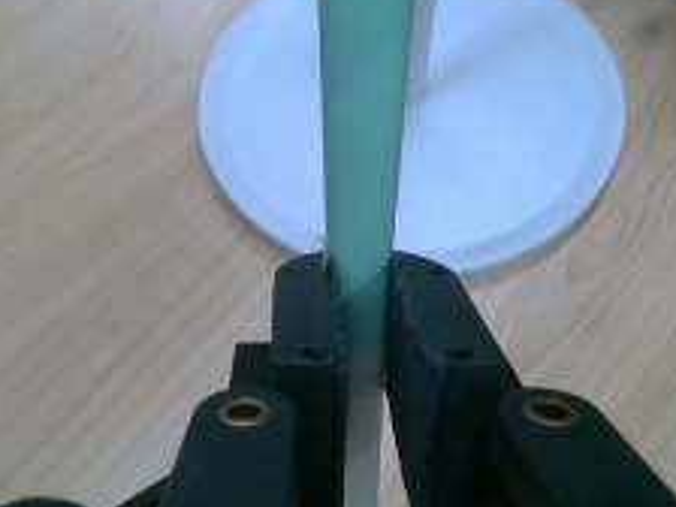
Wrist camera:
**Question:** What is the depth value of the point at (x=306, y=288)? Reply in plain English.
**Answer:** Close to 9.2 cm.

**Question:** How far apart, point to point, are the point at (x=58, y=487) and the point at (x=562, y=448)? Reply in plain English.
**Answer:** Roughly 24.5 cm in a straight line.

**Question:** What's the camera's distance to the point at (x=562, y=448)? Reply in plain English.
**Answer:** It's about 6.5 cm away.

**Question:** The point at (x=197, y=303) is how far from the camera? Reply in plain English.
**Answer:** I'd estimate 29.2 cm.

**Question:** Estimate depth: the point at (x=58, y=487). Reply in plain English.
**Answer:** The point at (x=58, y=487) sits about 25.4 cm away.

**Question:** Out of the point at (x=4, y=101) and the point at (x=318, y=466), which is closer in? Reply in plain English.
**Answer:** The point at (x=318, y=466) sits closer.

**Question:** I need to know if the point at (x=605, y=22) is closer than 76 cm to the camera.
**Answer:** Yes

